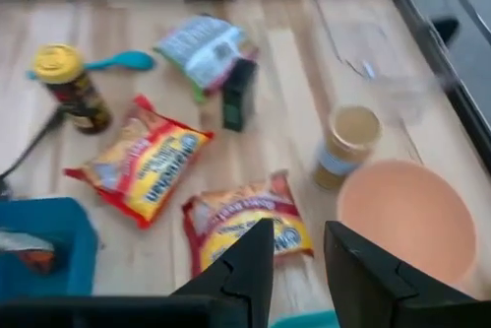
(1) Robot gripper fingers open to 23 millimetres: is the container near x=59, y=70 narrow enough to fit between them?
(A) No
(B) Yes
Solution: A
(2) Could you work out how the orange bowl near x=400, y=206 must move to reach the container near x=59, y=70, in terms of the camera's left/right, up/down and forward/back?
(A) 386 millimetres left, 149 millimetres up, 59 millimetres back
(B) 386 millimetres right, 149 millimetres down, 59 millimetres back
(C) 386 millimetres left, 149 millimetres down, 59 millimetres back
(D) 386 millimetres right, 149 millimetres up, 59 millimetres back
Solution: A
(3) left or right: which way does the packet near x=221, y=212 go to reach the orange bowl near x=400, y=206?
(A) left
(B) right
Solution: B
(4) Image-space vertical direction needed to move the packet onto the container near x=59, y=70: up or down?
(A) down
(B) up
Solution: B
